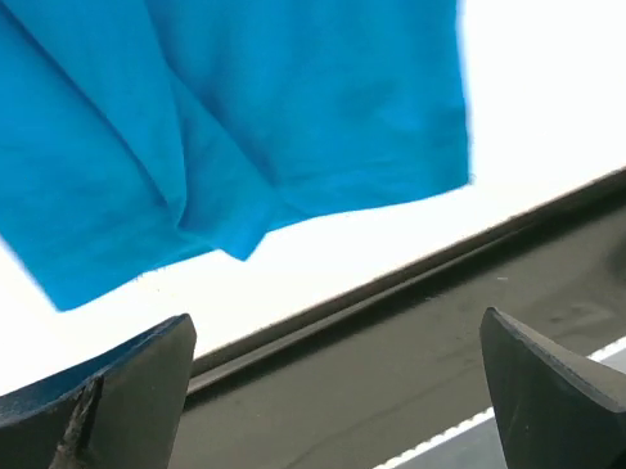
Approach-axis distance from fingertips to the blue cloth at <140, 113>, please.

I'd say 6.5 cm.

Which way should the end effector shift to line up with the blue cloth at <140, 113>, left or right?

I'm going with left.

